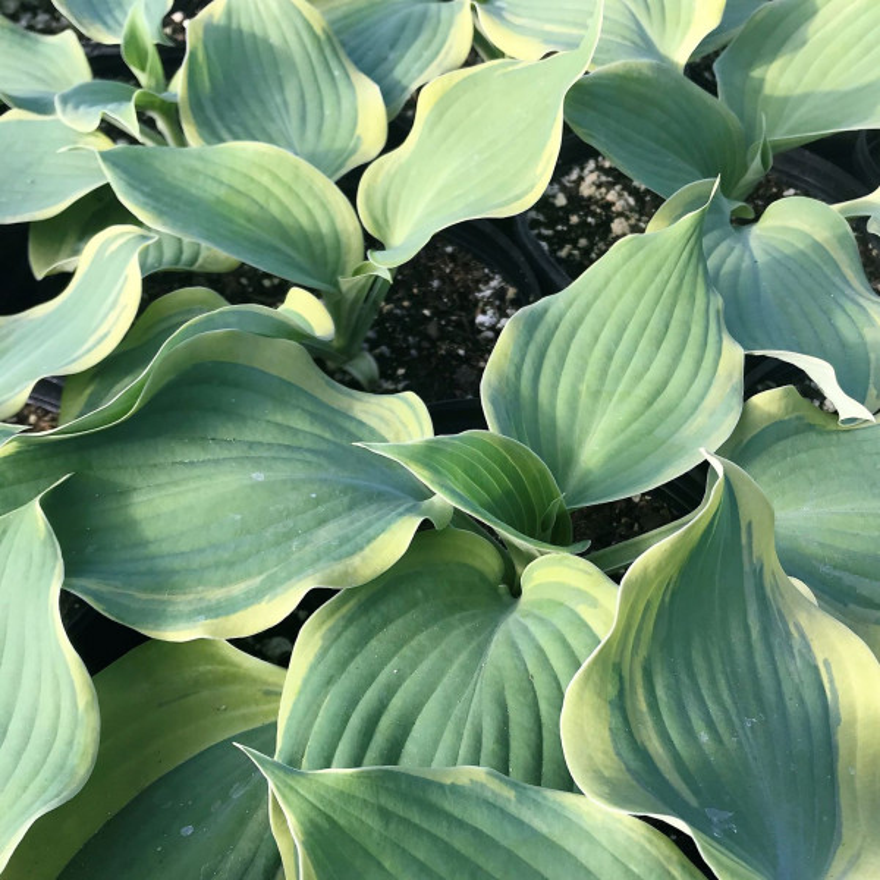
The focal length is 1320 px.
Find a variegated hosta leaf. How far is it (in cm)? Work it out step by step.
Pixel: (446, 663)
Edge pixels: (279, 716), (613, 610)
Apparent size = sqrt((613 - 279)^2 + (716 - 610)^2) = 350 px
True size ≈ 12.6 cm
Distance = focal length * true size / apparent size = 1320 * 12.6 / 350 = 47.5 cm
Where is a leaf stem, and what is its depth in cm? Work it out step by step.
Pixel: (635, 546)
Edge pixels: (594, 565), (700, 508)
Apparent size = sqrt((700 - 594)^2 + (565 - 508)^2) = 120 px
True size ≈ 4.8 cm
Distance = focal length * true size / apparent size = 1320 * 4.8 / 120 = 52.8 cm
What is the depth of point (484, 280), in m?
0.710
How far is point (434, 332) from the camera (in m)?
0.696
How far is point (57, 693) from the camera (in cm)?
46.2
